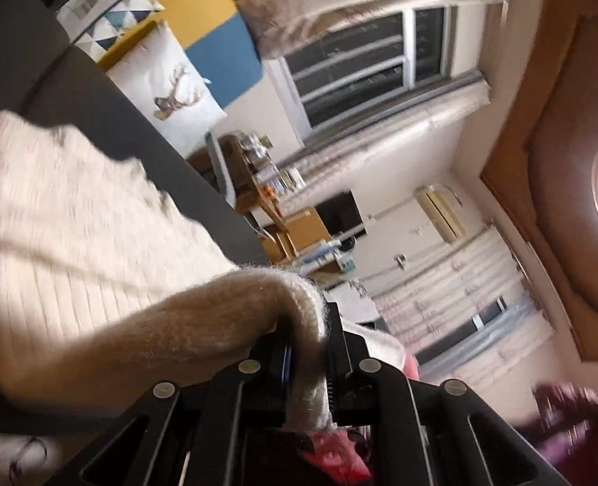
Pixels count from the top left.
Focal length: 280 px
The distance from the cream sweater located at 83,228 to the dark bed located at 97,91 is 0.30 m.
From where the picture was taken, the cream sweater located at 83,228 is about 0.20 m away.
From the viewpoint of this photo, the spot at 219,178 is 1.03 m away.
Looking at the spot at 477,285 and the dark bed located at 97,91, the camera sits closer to the dark bed located at 97,91.
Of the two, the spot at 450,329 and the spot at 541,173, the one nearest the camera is the spot at 541,173.
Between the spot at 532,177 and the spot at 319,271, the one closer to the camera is the spot at 532,177.
